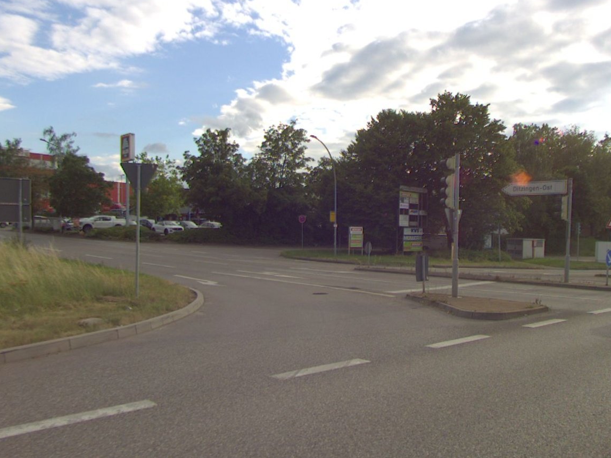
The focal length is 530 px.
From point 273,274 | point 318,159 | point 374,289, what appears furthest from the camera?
point 318,159

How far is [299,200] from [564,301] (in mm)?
40738

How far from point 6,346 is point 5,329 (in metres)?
1.14

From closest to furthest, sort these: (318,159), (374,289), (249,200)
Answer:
1. (374,289)
2. (249,200)
3. (318,159)

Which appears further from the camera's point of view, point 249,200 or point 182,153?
point 182,153

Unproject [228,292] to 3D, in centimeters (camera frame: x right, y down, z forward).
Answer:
(-241, 192, 1649)

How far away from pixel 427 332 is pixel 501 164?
3515 centimetres

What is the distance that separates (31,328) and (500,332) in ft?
25.7

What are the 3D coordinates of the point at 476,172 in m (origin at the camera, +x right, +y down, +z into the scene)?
(13.19, -4.18, 40.83)

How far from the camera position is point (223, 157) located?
52033 millimetres

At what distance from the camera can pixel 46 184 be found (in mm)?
54362

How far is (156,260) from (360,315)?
2066 cm

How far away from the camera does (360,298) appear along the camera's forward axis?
47.7 feet

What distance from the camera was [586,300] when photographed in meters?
14.2

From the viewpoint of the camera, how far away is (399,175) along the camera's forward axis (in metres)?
40.9

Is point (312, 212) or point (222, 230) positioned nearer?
point (222, 230)

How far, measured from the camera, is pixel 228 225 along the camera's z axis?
5242 centimetres

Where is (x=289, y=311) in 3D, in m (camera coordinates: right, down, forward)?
(-0.36, 1.78, 11.69)

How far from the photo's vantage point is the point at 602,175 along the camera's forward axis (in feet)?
228

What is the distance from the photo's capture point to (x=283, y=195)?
53608mm

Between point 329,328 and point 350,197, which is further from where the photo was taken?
point 350,197

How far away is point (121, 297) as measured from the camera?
38.1 feet

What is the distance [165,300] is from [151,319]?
9.08ft
